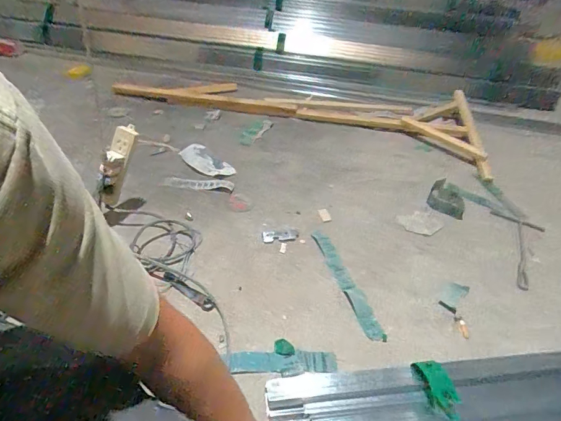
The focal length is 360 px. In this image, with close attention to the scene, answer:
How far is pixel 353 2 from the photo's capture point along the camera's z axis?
204.3 cm

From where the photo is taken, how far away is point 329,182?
1.192 meters

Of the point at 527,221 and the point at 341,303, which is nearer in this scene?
the point at 341,303

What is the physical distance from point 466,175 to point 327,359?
2.845 ft

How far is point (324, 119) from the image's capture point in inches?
58.55

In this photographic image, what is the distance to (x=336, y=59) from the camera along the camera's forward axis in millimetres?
1859

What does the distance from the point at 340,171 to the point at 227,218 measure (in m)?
0.445

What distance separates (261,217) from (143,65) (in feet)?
3.897

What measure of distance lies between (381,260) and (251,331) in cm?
38.5

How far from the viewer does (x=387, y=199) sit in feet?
3.653

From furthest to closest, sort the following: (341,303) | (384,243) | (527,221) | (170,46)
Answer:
1. (170,46)
2. (527,221)
3. (384,243)
4. (341,303)

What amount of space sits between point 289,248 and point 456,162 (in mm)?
758

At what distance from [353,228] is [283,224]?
0.648 ft

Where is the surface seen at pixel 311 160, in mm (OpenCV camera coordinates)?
(110, -178, 1305)

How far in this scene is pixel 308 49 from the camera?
2.107 metres

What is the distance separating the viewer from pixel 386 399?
2.128ft

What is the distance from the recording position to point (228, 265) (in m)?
0.887

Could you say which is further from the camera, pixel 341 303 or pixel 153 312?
pixel 341 303

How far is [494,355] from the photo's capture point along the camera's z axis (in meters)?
0.741

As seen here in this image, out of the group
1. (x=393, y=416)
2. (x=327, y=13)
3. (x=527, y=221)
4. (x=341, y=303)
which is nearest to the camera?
(x=393, y=416)

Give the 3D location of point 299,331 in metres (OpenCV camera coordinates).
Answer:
(0.040, 0.255, 0.768)

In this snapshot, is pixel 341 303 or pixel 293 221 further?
pixel 293 221

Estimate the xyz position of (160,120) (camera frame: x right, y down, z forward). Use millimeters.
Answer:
(-468, -350, 1419)
